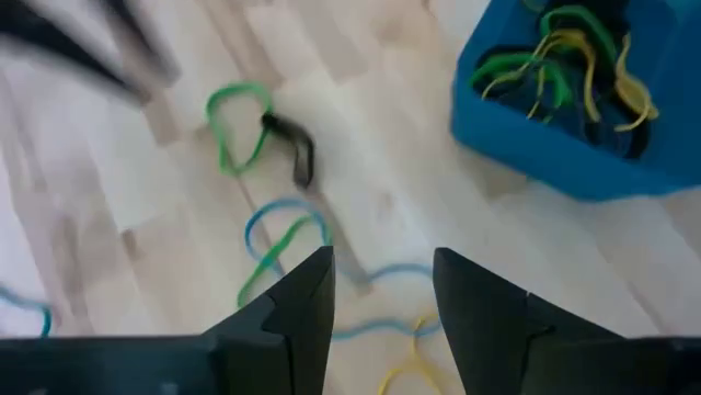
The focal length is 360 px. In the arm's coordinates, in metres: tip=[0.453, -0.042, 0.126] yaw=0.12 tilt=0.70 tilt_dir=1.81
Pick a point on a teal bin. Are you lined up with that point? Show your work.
Teal bin: pixel (526, 148)
Going straight down, the gripper lands at: (389, 294)
Gap right in the image ≈ 0.076 m
Gap up in the image ≈ 0.071 m
Image right, in the arm's axes = (cos(yaw), sin(yaw)) = (cos(0.12), sin(0.12)) = (0.993, 0.120)
Image up, in the arm's axes = (-sin(yaw), cos(yaw)) = (-0.120, 0.993)
Move = gap right × image right + gap up × image up = 0.076 × (0.993, 0.120) + 0.071 × (-0.120, 0.993) = (0.067, 0.080) m
Target = tip + move = (0.453, -0.042) + (0.067, 0.080) = (0.520, 0.038) m
Distance to move = √(0.067² + 0.080²) = 0.104 m
Lined up (within 0.02 m)? 0.104 ≥ 0.02, so no
